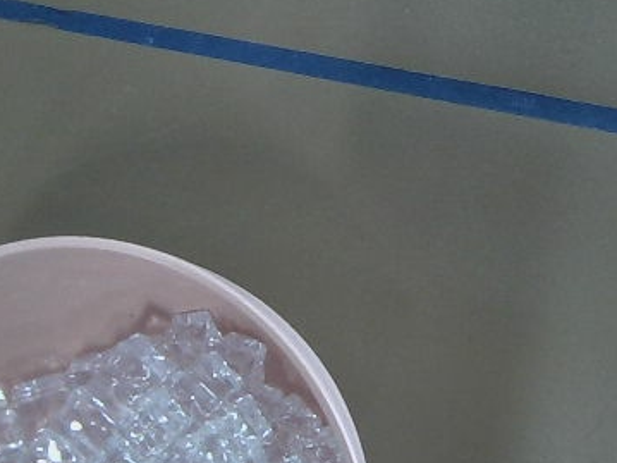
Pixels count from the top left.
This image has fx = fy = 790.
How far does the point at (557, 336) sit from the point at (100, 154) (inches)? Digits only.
8.6
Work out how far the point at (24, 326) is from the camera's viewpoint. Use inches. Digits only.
13.1
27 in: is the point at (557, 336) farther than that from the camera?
No
